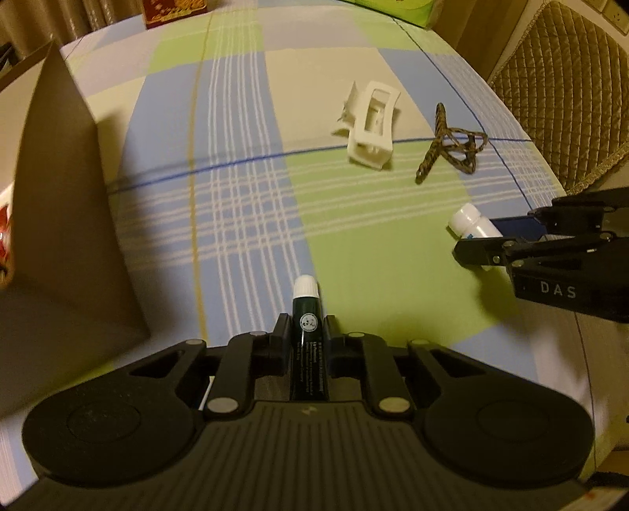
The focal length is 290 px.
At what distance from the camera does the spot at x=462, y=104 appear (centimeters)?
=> Close to 27.7 cm.
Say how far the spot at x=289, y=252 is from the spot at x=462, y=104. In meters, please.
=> Best guess: 0.273 m.
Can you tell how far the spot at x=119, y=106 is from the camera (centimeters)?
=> Depth: 24.0 cm.
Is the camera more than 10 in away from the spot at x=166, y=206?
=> No
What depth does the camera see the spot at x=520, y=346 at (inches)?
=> About 6.7 in.
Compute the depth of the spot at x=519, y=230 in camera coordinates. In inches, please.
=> Depth: 6.9 in.
